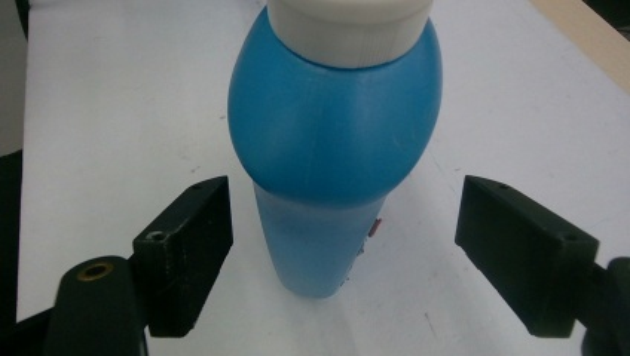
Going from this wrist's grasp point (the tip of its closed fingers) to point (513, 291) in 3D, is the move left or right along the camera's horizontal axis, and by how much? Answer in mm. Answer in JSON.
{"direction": "right", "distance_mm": 40}

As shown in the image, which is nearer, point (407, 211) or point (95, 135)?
point (407, 211)

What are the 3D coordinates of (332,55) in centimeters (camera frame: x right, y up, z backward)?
(0.3, 2.3, -6.0)

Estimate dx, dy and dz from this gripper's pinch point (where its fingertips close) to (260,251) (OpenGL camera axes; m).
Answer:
(-0.045, -0.044, -0.108)

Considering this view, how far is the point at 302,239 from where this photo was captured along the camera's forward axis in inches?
3.96

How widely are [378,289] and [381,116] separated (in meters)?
0.17

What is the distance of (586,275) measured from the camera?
0.221 ft

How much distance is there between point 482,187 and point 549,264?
2.7 centimetres

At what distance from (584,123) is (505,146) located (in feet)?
0.26

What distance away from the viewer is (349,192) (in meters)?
0.07

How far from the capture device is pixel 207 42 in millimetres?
307

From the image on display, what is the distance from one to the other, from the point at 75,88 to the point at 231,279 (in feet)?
0.73

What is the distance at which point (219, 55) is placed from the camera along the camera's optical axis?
0.983 ft

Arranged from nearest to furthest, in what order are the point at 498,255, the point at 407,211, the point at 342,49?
the point at 342,49, the point at 498,255, the point at 407,211

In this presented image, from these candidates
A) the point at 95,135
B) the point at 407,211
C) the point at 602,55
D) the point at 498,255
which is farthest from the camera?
the point at 602,55

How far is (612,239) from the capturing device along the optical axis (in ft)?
0.76

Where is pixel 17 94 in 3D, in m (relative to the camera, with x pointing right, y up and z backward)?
(-0.329, 0.093, -0.355)

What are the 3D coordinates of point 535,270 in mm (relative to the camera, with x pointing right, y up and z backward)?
(50, -21, -72)

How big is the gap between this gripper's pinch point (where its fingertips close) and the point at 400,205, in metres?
0.14

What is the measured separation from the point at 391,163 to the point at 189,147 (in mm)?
219

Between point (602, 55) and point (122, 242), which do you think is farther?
point (602, 55)

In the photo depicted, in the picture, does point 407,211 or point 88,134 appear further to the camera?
point 88,134

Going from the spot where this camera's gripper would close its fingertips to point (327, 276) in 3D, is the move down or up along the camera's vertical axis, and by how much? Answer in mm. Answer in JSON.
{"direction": "down", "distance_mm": 38}

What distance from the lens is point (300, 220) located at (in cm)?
8.5

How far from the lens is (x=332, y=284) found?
6.53 inches

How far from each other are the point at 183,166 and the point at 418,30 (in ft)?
0.73

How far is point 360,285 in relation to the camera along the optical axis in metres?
0.21
